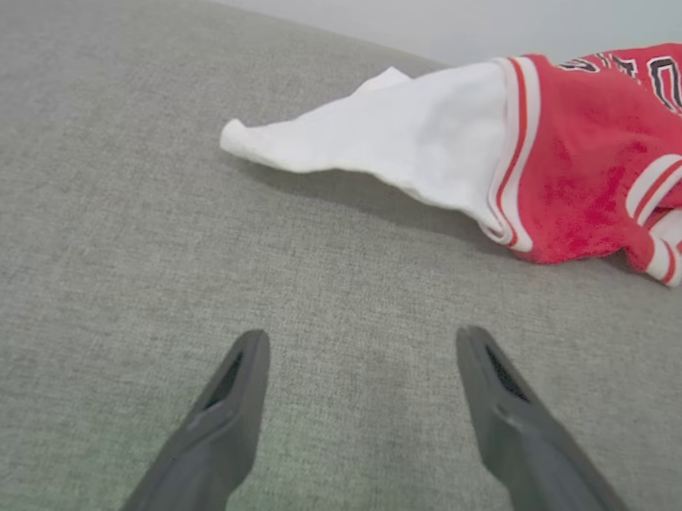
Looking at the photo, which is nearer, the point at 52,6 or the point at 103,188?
the point at 103,188

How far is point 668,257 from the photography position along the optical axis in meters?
0.20

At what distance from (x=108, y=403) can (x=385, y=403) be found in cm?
8.1

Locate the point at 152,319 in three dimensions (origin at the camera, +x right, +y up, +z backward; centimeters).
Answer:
(-6.1, -2.1, -15.5)

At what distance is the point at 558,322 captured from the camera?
0.591 ft

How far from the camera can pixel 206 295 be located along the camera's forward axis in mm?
164

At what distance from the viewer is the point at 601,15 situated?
466mm

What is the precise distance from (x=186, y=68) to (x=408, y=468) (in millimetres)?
234

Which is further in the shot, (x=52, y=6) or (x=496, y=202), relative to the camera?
(x=52, y=6)

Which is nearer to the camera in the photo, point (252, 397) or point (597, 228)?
point (252, 397)

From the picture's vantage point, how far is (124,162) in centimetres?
20.2

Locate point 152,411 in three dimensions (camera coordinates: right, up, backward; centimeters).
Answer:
(-5.4, -4.5, -13.7)

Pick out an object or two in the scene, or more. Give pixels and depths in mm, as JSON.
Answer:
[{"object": "garment", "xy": [599, 160], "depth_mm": 192}]

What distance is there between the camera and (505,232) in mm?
186

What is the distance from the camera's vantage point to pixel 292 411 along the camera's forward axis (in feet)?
0.47

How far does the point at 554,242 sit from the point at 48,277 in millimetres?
190

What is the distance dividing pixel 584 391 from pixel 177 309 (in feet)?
0.47

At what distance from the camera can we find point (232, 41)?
0.30 meters
